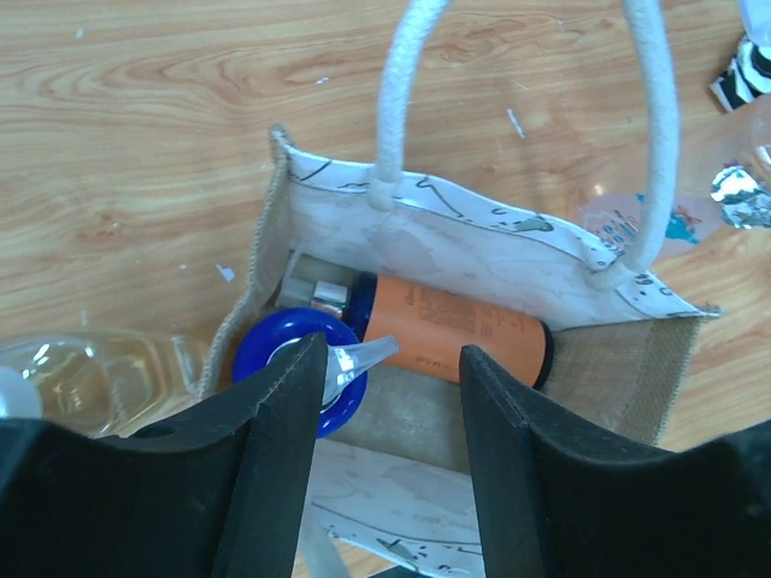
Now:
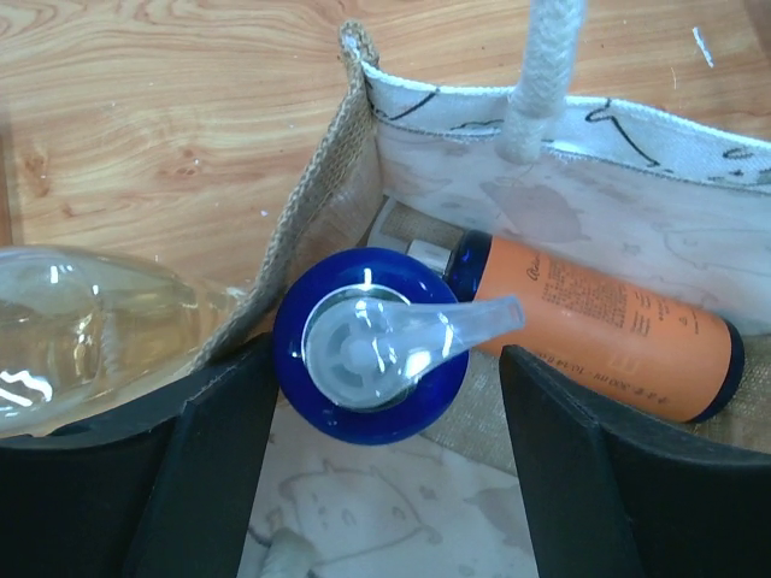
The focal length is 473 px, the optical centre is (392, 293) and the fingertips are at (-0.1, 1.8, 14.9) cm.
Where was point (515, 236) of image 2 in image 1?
[391, 272]
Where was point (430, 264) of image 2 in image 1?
[333, 299]
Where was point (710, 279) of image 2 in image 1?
[523, 294]
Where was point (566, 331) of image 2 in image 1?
[438, 340]
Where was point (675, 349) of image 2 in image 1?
[510, 345]
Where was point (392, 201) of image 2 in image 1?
[299, 250]
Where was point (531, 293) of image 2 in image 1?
[410, 314]
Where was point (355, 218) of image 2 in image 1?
[277, 267]
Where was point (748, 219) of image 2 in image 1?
[525, 253]
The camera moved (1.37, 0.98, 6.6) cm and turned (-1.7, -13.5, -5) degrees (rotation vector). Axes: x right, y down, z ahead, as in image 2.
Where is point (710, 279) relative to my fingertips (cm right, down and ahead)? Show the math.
Same point in image 1: (523, 294)
Lens distortion: small
With the camera's turn undone = (523, 294) rotated by (1.7, 13.5, 5) degrees = (654, 297)
Shift in x = 654 - 710 = -56 px
Pixels from centre = 654 - 392 = 262 px
Depth = (focal length * move right - pixels from centre * move ahead) / shift = (473 * 1.37 - 262 * 6.6) / (-56) = (648.01 - 1729.2) / (-56) = -1081.19 / (-56) = 19.3 cm
Right of the camera: about 13.2 cm
Down from the camera: about -0.6 cm
Offset = (right, down, depth) - fingertips = (13.2, -0.6, 19.3) - (-0.1, 1.8, 14.9) = (13.3, -2.4, 4.4) cm
Would the fingertips close on that exact spot? no
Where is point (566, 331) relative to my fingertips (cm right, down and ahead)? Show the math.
Same point in image 1: (438, 340)
Lens distortion: small, but the parallax is too slight for a reliable depth
Estimated depth: about 21.0 cm
Right of the camera = (x - centre x) * depth / focal length = (566 - 392) * 21.0 / 473 = 7.7 cm
Down from the camera = (y - centre y) * depth / focal length = (331 - 293) * 21.0 / 473 = 1.7 cm
Offset = (right, down, depth) - fingertips = (7.7, 1.7, 21.0) - (-0.1, 1.8, 14.9) = (7.8, -0.1, 6.1) cm
Would the fingertips close on that exact spot? no
